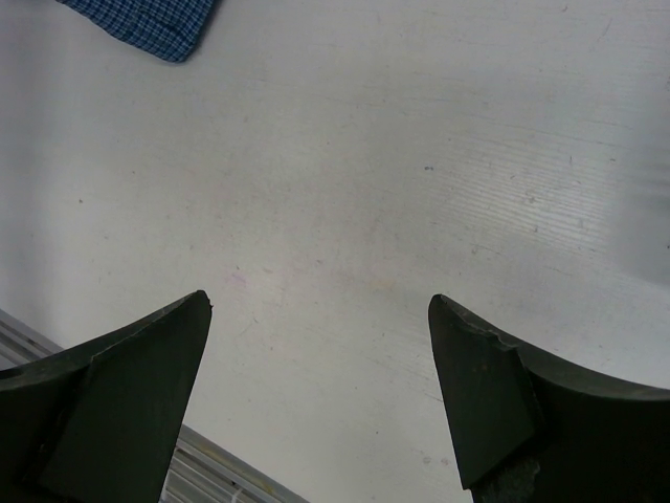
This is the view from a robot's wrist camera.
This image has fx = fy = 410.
Between pixel [503, 410] and pixel [242, 223], what's closest to the camera?
Answer:
Pixel [503, 410]
How far into the scene is pixel [490, 36], counting from the camera?
Answer:
316 mm
At what distance from the camera does pixel [533, 159] appear?
Answer:
308 mm
For this image, determine the depth of pixel [610, 316].
Answer:
292 mm
Can you tell how far pixel [276, 455] is from the camera?
Answer:
423 mm
Estimate depth: pixel [137, 186].
Answer:
488 mm
Say how far pixel [490, 36] is from pixel [276, 455].
Answer:
432 mm
